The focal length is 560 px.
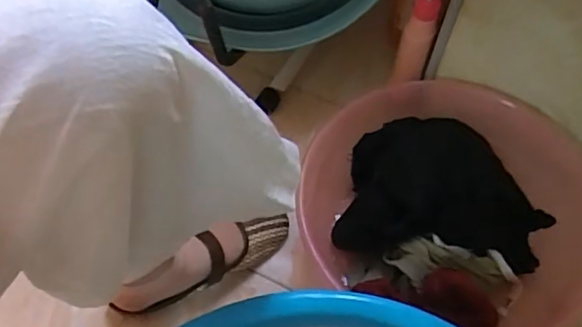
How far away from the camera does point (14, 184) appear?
0.940 ft

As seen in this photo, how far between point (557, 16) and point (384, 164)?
27.0 cm

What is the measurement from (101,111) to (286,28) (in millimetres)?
481

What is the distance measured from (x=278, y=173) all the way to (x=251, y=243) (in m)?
0.270

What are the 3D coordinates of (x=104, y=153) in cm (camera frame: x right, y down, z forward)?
(-9.9, -0.5, 29.6)

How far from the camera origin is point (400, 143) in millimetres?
738

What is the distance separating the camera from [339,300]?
0.537 m

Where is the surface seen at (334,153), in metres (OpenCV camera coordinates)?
(0.058, -0.014, 0.747)

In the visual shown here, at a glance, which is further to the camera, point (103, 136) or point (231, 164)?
point (231, 164)

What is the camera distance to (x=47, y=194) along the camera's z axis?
29.7 cm

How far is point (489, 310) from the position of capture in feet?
2.105

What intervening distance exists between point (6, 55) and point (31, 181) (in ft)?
0.211

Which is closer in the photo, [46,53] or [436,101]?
[46,53]

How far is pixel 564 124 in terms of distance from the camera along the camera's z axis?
757 mm

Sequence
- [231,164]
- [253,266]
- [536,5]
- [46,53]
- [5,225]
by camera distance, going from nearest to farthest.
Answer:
1. [46,53]
2. [5,225]
3. [231,164]
4. [536,5]
5. [253,266]

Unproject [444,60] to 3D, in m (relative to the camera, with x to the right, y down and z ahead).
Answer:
(0.212, -0.142, 0.772)

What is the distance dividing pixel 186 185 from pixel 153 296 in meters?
0.293

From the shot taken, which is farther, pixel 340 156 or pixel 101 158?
pixel 340 156

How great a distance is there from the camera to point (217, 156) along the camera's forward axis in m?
0.389

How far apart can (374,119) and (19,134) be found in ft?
1.706

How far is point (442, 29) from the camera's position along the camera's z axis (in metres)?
0.747

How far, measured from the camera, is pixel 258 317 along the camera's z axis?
530 mm

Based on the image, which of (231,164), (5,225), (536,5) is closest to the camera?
(5,225)
